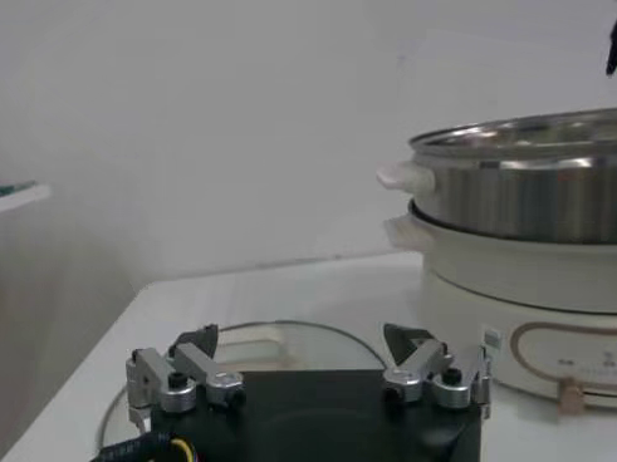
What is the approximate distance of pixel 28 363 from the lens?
78.9 centimetres

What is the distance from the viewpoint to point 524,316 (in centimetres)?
34.2

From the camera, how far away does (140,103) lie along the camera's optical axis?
671 mm

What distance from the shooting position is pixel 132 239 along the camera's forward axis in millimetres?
733

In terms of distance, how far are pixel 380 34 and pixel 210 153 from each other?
33.4 cm

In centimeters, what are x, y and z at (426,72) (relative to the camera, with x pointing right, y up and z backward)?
(18.9, 25.6, -67.9)

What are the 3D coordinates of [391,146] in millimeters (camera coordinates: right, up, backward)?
(138, 143, -708)

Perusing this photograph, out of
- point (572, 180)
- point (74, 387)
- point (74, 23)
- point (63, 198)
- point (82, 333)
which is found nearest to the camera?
point (572, 180)

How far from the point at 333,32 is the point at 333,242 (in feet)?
1.144

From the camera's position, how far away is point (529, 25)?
0.669 m

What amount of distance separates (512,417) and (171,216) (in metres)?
0.587

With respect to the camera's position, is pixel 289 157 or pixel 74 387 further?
pixel 289 157

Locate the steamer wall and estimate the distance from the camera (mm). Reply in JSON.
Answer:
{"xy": [553, 188], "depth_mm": 301}

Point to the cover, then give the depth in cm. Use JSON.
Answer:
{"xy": [253, 340], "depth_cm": 38.8}

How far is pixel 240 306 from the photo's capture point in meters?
0.607

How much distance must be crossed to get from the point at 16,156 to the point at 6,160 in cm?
2.1

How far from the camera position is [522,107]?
2.303 feet

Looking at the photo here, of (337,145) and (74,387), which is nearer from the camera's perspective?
(74,387)

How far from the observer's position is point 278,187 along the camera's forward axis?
2.358 ft
